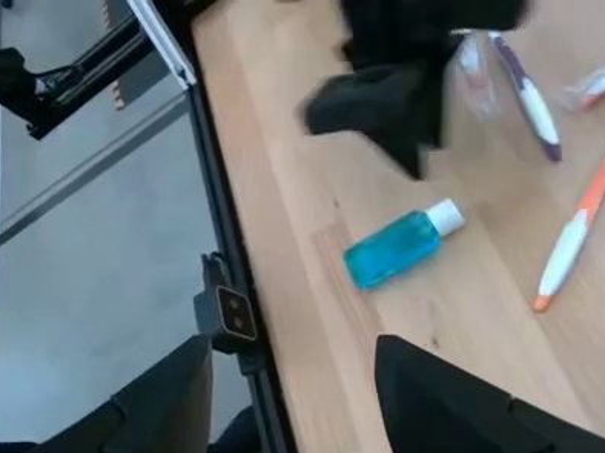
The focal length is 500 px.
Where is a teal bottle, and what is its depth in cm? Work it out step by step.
Location: (401, 244)
Opposite edges: (350, 274), (459, 212)
Apparent span = √((459 − 350)² + (274 − 212)²) = 125 px
True span ≈ 9.2 cm
Distance = focal length × true span / apparent span = 500 × 9.2 / 125 = 36.8 cm
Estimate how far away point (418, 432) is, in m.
0.086
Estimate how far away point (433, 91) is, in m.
0.299
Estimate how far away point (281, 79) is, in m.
0.514
